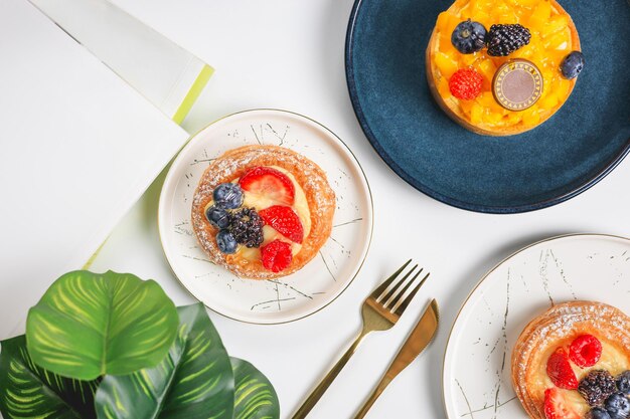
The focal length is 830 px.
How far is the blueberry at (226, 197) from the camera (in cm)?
55.3
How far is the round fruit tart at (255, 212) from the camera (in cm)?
58.1
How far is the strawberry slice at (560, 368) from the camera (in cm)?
59.3
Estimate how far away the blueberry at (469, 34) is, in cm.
55.3
